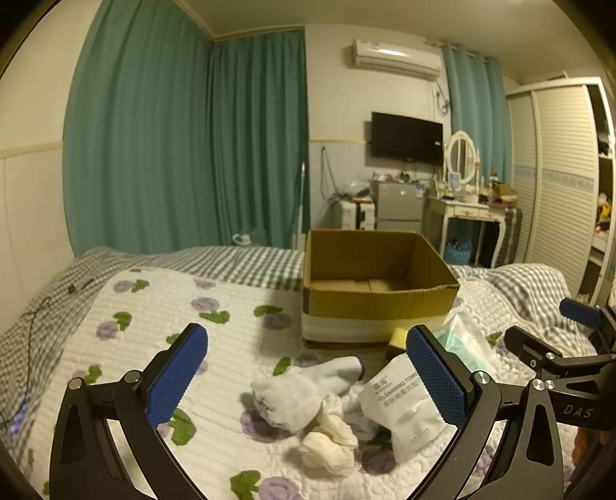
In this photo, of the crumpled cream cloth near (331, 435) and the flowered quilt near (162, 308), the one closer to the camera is the crumpled cream cloth.
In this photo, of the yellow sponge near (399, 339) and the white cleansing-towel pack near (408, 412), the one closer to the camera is the white cleansing-towel pack.
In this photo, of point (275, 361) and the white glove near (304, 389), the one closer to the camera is the white glove near (304, 389).
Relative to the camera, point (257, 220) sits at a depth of 223.2 centimeters.
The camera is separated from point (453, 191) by 179.7 centimeters.
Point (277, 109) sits 189.5 centimeters from the camera.
